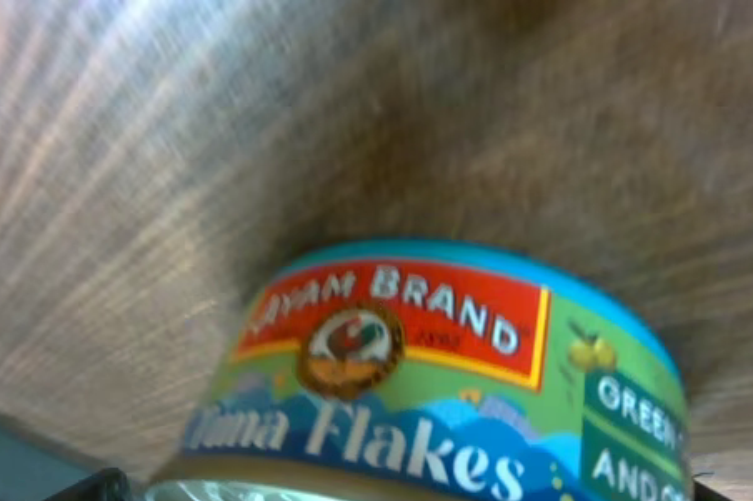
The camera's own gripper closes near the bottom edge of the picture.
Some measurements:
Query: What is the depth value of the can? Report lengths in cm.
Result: 5.3
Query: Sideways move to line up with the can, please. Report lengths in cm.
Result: right 0.4
